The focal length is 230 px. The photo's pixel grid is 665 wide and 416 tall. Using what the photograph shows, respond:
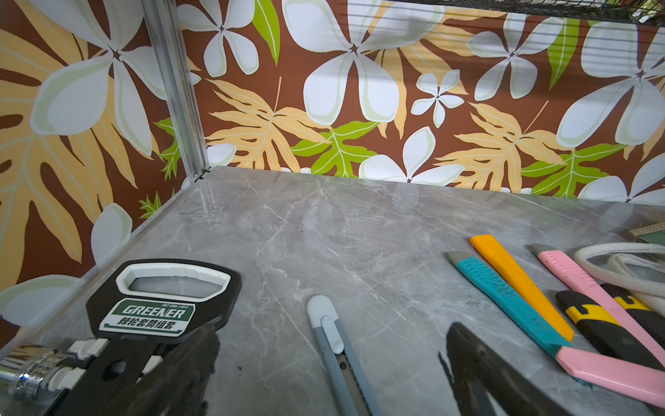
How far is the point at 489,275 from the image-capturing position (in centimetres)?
28.4

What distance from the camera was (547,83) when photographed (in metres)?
0.420

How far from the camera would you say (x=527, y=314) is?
24.5cm

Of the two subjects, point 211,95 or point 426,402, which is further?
point 211,95

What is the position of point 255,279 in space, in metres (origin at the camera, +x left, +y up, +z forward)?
(0.088, -0.081, 0.272)

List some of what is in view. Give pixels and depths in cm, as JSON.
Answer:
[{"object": "grey knife", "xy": [338, 363], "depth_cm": 20.1}]

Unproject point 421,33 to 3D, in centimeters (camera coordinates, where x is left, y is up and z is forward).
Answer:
(-15.3, 27.1, 39.2)

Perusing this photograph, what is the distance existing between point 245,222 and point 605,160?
0.728 metres

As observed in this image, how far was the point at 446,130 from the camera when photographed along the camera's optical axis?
47.2cm

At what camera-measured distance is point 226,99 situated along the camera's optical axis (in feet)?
1.504

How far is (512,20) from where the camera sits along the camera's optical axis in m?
0.376

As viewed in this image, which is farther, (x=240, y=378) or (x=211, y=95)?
(x=211, y=95)

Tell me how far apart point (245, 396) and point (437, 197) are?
0.415 metres

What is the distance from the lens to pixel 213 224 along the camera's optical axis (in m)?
0.344

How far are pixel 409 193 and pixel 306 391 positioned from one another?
360mm

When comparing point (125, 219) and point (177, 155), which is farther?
point (177, 155)

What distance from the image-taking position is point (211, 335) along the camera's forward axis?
0.092 meters

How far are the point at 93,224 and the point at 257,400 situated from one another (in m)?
0.318
